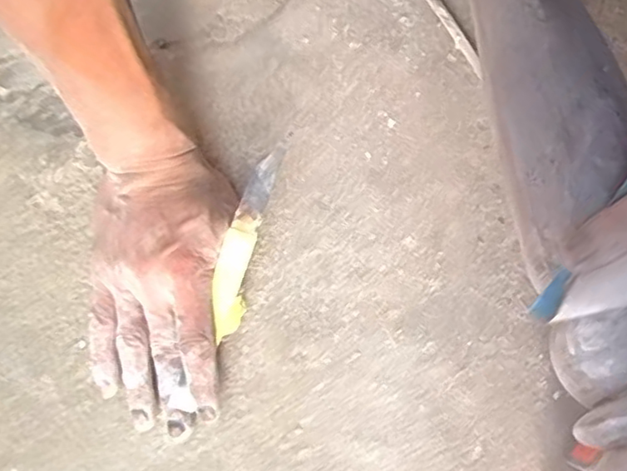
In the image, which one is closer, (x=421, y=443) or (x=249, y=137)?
(x=421, y=443)

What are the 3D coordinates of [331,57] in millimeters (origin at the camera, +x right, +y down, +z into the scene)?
(13, -129, 444)

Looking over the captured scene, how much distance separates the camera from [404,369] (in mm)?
395

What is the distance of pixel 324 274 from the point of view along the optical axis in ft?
1.338

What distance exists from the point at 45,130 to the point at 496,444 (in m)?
0.367

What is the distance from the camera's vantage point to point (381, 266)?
0.409 m

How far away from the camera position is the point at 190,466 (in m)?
0.378

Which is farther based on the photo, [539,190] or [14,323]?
[14,323]

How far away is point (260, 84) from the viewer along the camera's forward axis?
437 millimetres

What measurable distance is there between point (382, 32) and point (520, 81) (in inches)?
7.24

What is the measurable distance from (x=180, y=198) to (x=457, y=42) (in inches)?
9.09

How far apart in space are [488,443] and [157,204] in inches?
9.97

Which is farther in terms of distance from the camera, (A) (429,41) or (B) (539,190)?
(A) (429,41)

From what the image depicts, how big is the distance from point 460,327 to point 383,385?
0.206 ft

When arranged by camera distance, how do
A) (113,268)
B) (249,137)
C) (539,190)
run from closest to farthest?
(539,190), (113,268), (249,137)

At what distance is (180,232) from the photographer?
0.362 meters

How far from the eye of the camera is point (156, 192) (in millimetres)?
370

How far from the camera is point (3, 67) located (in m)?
0.439

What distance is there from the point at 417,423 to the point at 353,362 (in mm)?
55

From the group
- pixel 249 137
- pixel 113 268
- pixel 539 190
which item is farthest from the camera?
pixel 249 137

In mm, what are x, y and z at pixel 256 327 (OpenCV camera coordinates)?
(-37, 60, 398)

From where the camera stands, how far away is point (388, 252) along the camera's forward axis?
1.351ft

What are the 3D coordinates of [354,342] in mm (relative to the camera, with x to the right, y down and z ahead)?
(27, 69, 398)
